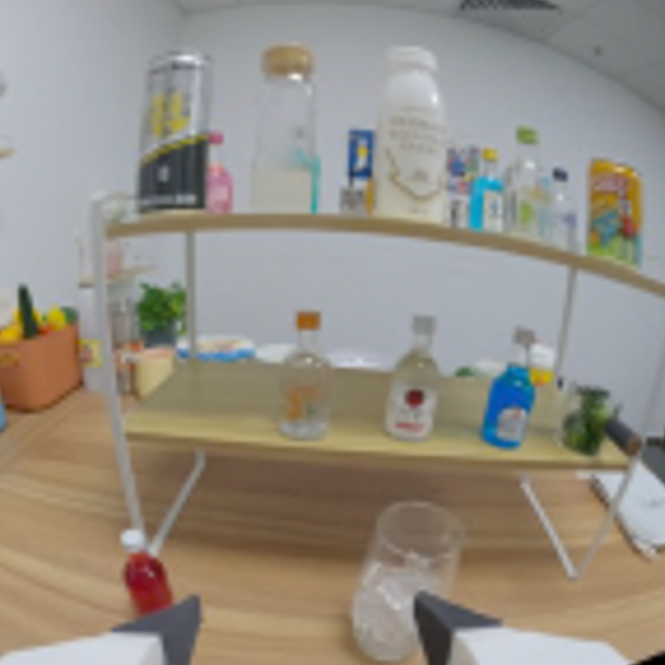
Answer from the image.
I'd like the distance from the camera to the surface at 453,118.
1877mm
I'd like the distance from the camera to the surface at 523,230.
272mm
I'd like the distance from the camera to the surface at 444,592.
230mm
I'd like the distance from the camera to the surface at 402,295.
2095mm
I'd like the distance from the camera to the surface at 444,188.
276mm
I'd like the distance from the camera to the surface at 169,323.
1430mm
